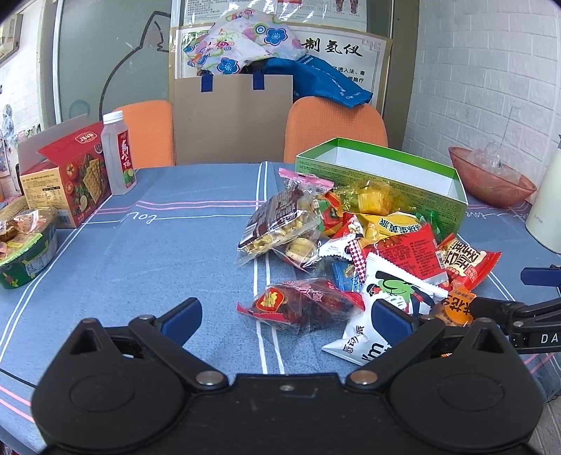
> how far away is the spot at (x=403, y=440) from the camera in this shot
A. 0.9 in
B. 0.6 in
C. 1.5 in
C
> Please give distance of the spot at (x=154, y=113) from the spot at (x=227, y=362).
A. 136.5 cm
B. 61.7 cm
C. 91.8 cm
C
